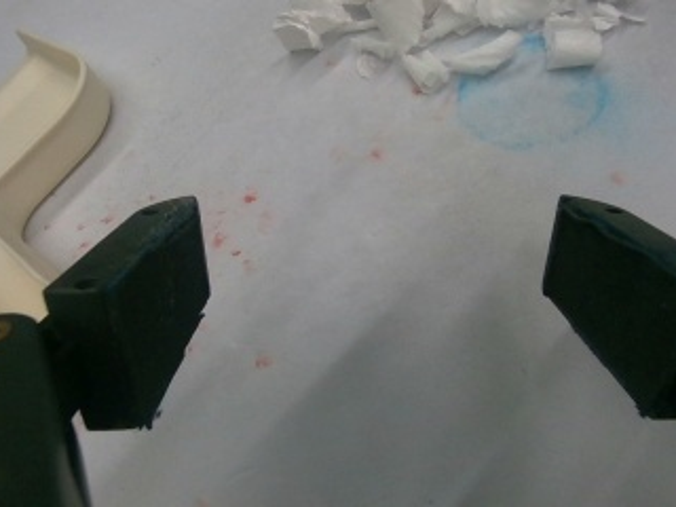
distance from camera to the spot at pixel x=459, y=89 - 154 mm
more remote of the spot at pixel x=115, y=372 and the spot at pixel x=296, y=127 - The spot at pixel x=296, y=127
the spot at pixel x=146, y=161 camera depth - 185 mm
